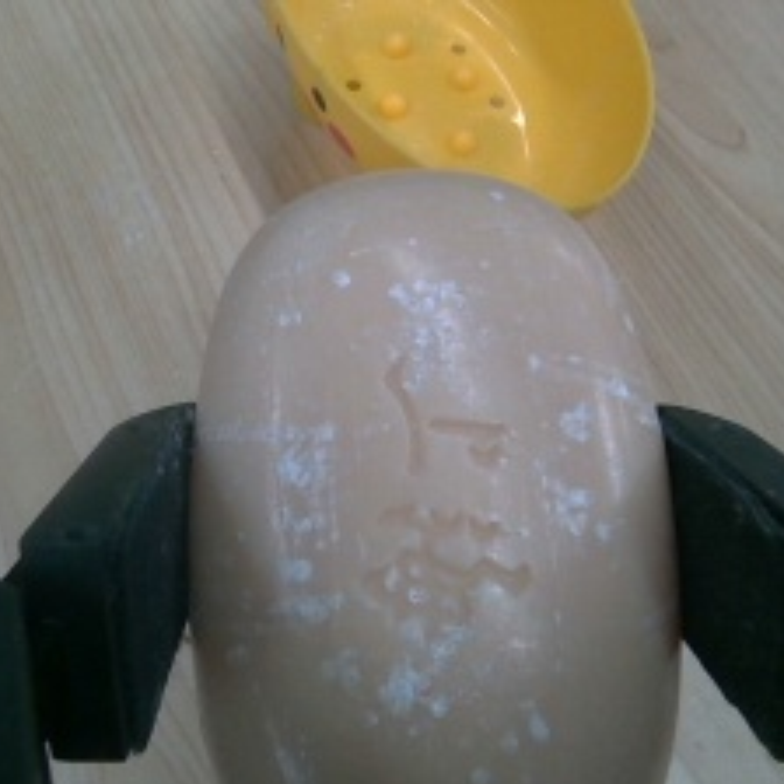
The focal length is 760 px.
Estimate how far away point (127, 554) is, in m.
0.068
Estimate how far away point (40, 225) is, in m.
0.212
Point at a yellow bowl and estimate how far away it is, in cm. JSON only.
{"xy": [481, 85], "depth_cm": 19.5}
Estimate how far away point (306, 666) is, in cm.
6.9
